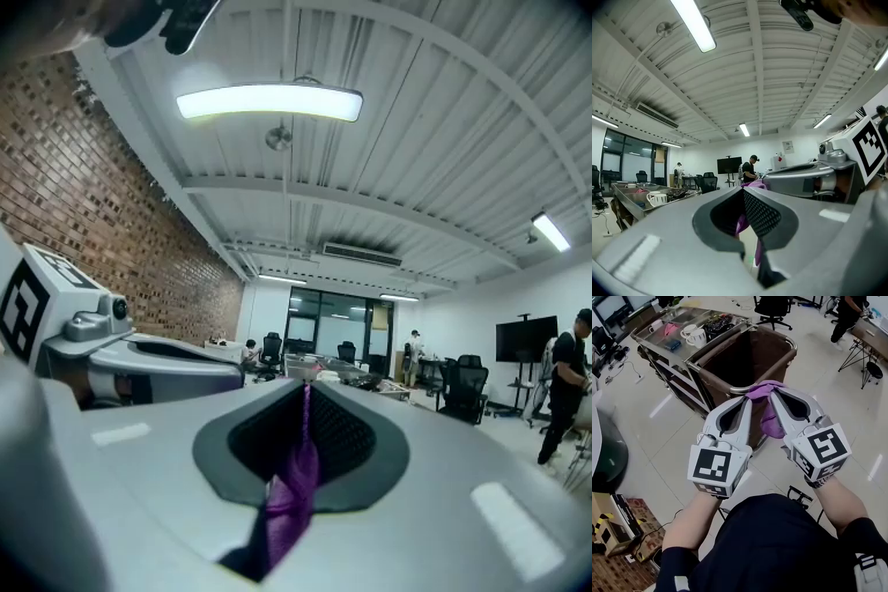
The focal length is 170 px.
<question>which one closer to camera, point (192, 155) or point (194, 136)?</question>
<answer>point (194, 136)</answer>
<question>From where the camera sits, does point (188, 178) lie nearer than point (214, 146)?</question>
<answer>no</answer>
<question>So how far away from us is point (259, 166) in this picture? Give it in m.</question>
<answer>1.64</answer>
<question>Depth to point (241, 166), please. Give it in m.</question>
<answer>1.65</answer>
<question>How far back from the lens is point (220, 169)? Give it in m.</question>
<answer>1.71</answer>
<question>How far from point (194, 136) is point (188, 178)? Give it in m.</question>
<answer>0.68</answer>
